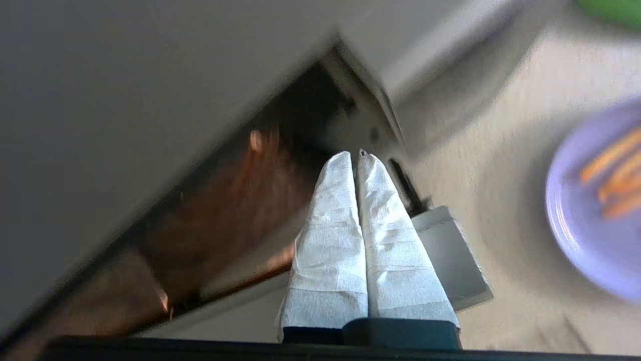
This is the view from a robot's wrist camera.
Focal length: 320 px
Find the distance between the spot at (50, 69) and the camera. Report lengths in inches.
Around 5.4 in.
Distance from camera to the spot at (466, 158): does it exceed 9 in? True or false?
true
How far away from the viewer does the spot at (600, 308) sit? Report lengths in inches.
Looks like 12.6 in.
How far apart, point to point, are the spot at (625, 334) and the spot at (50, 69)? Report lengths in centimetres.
Roughly 49.5 cm.
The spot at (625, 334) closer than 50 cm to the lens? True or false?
true
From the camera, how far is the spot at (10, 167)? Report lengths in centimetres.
Around 14.8 cm.
